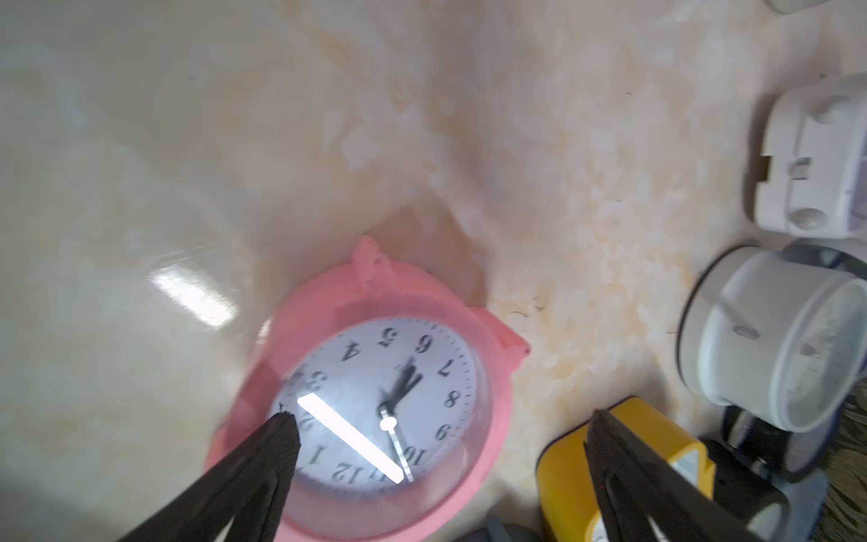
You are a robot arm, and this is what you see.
**Does the ray from the fingers go within 10 mm of the pink clock at [389, 404]? Reply YES or NO.**
NO

**My hand camera: how far up or down to the yellow clock at [562, 478] from my aim? (in mm)**
101 mm down

**The yellow clock at [562, 478] — left of the gripper or not? Reply YES or NO.**
NO

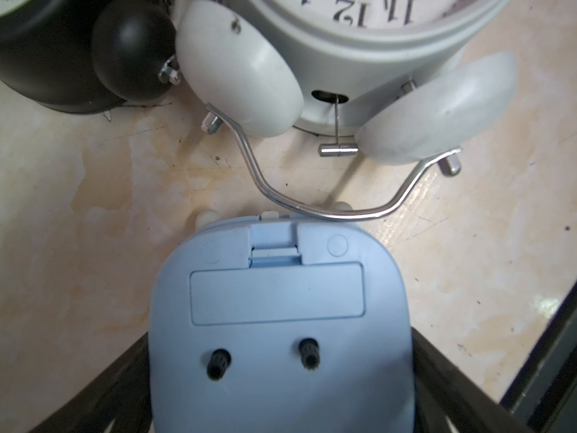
**My hand camera: how far up or down to the white clock at [358, 64] from my aim? (in mm)**
91 mm up

**The white clock at [358, 64] — left of the gripper or not? Reply YES or NO.**
NO

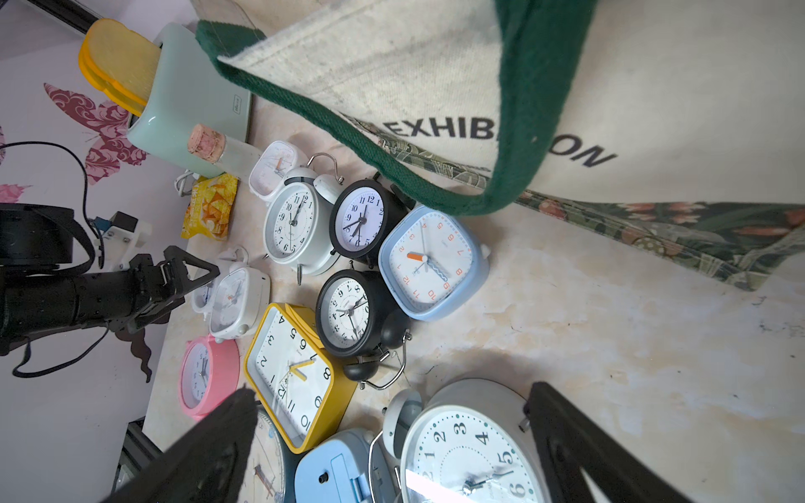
**My hand camera: how far up or down to the larger white twin-bell clock at [470, 448] from my aim? (in mm)**
125 mm down

**The cream canvas bag at [653, 86] — left of the gripper or not? Reply YES or NO.**
NO

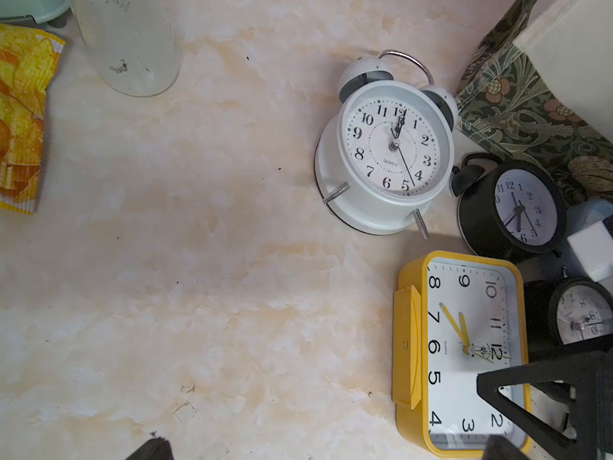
**The small black clock at [583, 319] — left of the gripper or not? Reply YES or NO.**
NO

